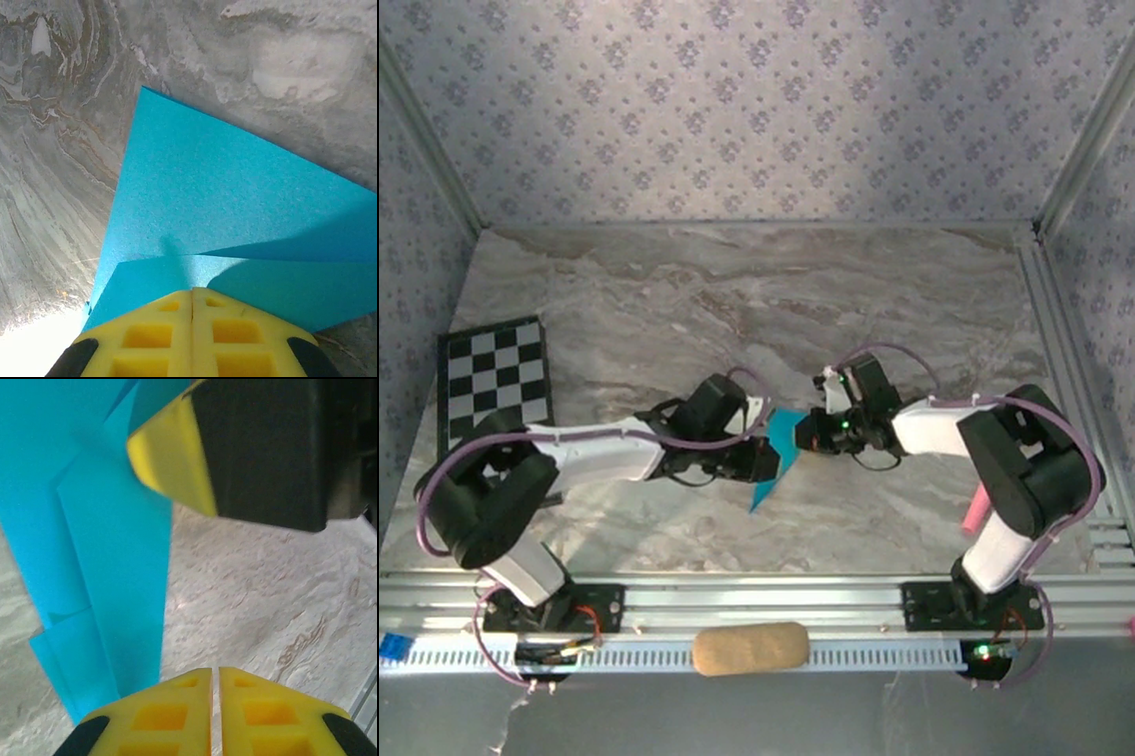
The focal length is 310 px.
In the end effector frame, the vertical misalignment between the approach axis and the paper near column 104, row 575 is 2.1 cm up.
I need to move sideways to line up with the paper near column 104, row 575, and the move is 4.0 cm left.
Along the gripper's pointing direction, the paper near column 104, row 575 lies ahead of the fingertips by 3.0 cm.
